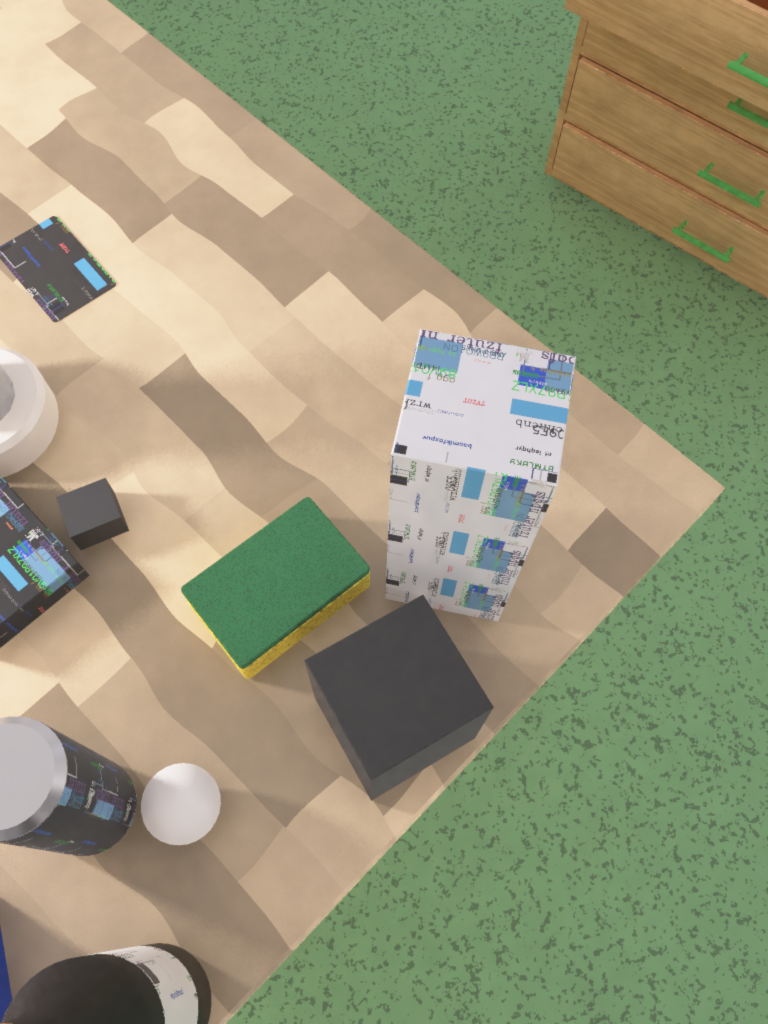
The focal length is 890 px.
Operator: Distance of the box at pixel (473, 469) from the lens? Reply in plain English.
Robot: Its depth is about 37.8 centimeters.
Operator: Taking the ball at pixel (180, 804) as the reference, how far behind it is the card at pixel (55, 268) in depth? Reply in plain English.
Robot: By about 19.2 centimeters.
Operator: Tell me if the sponge at pixel (277, 586) is farther away than point (258, 371).
Robot: No
Operator: What distance is point (462, 539) from the camera at? Reply in plain English.
Robot: Around 44.8 centimeters.
Operator: Which is nearer to the camera, would you say: point (366, 596) or point (476, 354)? Reply in plain English.
Robot: I'd say point (476, 354).
Operator: I'd like the distance from the camera to point (480, 560). Reply in plain English.
Robot: Somewhere near 46.8 centimeters.
